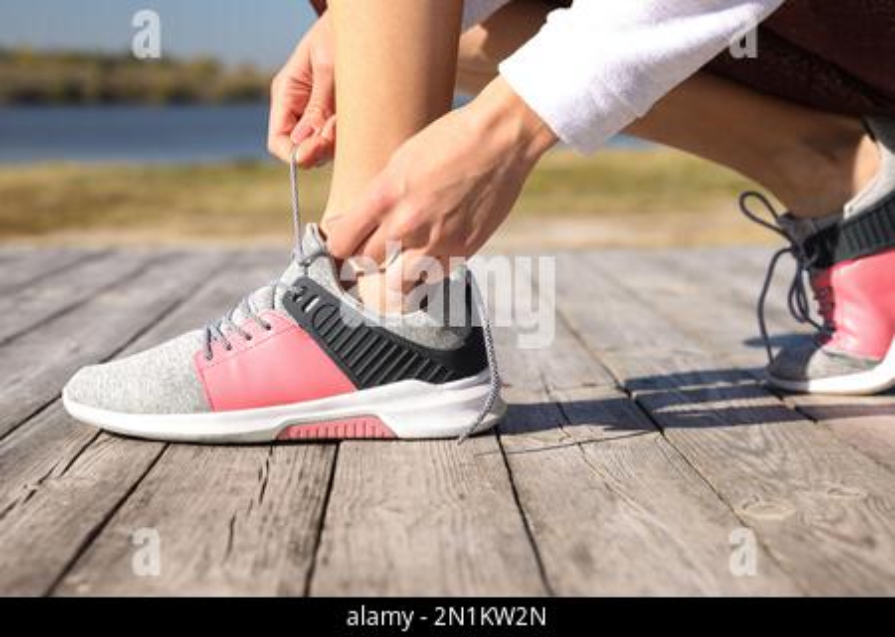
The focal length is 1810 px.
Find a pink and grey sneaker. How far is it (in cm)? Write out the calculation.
Location: (305, 367)
Opposite edges: (62, 395), (492, 347)
Size in pixels = sqrt((492 - 62)^2 + (395 - 347)^2) = 433 px
Actual size ≈ 26.1 cm
Distance from the camera = focal length * actual size / size in pixels = 1810 * 26.1 / 433 = 109.1 cm
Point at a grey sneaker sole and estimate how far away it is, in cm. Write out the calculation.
Location: (317, 415)
Opposite edges: (78, 419), (504, 407)
Size in pixels = sqrt((504 - 78)^2 + (419 - 407)^2) = 426 px
Actual size ≈ 25.7 cm
Distance from the camera = focal length * actual size / size in pixels = 1810 * 25.7 / 426 = 109.2 cm
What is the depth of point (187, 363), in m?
1.11
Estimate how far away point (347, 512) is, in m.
0.95
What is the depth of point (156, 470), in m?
1.03
